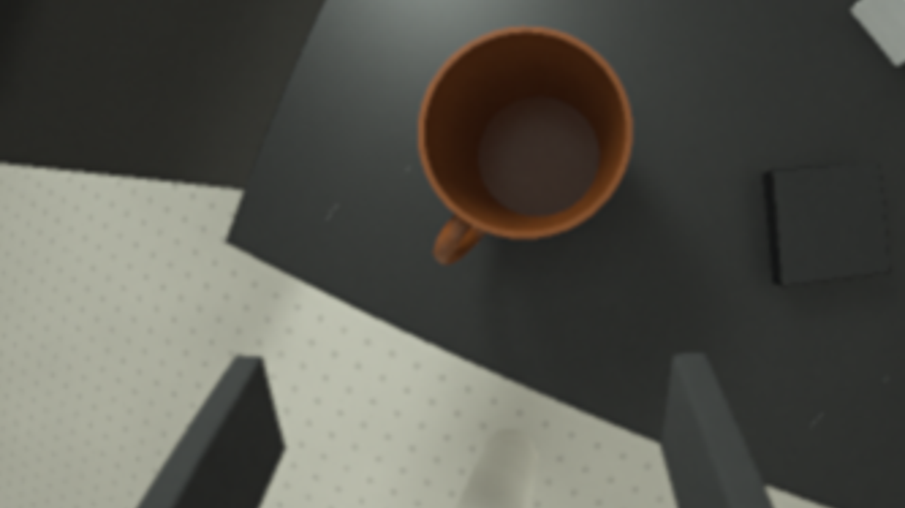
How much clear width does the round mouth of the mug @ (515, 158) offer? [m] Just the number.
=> 0.088
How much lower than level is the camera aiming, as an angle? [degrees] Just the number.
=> 79
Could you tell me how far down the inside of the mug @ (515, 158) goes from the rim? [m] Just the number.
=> 0.100
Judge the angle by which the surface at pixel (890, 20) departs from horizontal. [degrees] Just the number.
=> 90
